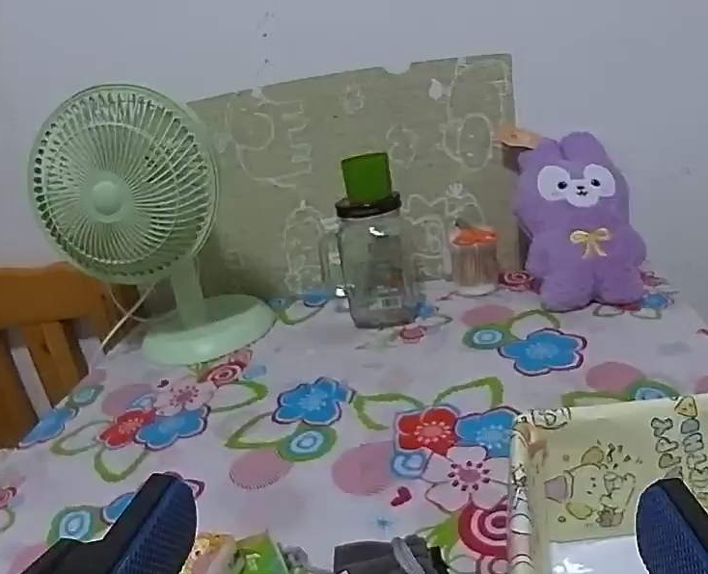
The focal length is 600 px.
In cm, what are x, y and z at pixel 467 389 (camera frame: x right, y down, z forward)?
(9.8, 8.9, 50.5)

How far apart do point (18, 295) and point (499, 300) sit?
72.7 centimetres

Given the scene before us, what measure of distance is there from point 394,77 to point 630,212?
1.161ft

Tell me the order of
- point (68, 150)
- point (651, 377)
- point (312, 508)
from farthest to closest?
point (68, 150)
point (651, 377)
point (312, 508)

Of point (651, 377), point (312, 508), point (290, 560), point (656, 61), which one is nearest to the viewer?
point (290, 560)

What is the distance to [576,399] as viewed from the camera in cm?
45.6

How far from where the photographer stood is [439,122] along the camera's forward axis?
0.722 meters

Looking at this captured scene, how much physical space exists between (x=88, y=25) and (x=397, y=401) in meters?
0.667

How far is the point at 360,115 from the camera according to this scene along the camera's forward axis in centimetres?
73.2

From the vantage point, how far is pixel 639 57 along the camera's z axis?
0.652 meters

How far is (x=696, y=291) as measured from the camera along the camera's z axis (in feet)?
2.433

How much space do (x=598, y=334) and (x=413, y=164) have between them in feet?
1.068

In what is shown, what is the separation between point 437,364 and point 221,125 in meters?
0.435

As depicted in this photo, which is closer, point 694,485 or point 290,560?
point 694,485

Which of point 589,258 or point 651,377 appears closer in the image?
point 651,377

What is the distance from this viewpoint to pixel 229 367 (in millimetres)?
641

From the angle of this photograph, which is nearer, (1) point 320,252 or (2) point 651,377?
(2) point 651,377

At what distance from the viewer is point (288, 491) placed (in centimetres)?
41.5

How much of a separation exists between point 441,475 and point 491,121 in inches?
18.68

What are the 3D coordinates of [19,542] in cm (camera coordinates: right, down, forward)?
(-27.5, 19.8, 39.2)

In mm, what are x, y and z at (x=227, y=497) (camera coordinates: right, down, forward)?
(-97, 156, 419)

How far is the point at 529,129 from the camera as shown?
2.323 ft

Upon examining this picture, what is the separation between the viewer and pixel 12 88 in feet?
2.525
